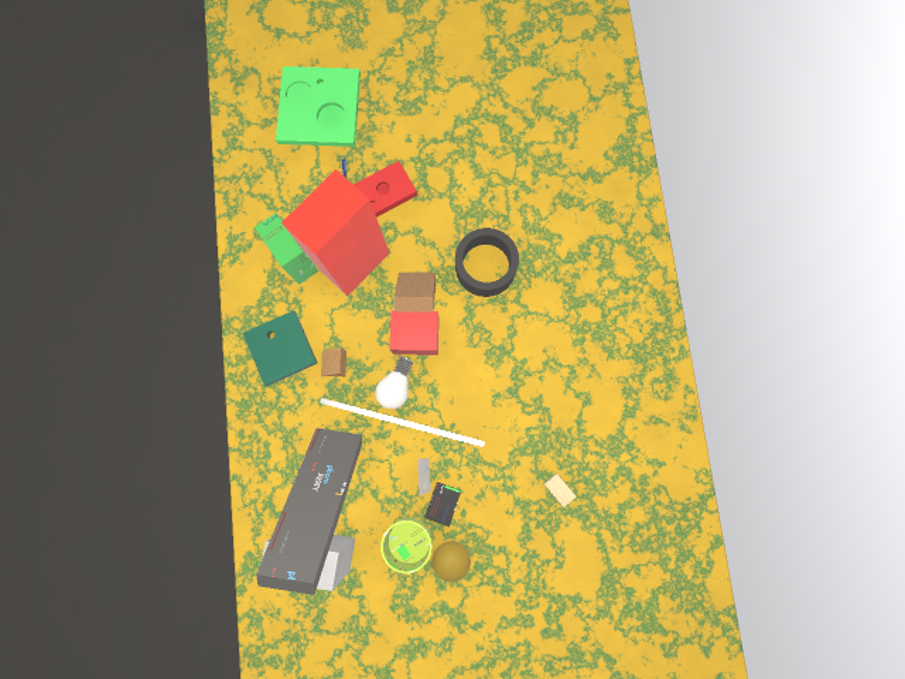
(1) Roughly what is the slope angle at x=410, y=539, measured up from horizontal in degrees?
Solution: around 0°
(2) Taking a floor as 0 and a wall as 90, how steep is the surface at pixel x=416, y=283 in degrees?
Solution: around 45°
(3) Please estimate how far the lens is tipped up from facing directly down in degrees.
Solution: around 9°
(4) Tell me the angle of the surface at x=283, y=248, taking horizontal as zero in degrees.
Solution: around 0°
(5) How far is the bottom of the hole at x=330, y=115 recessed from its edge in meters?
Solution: around 0.010 metres
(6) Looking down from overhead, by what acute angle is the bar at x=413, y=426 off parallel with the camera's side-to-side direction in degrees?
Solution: around 15°
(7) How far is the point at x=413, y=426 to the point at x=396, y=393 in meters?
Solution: around 0.068 metres
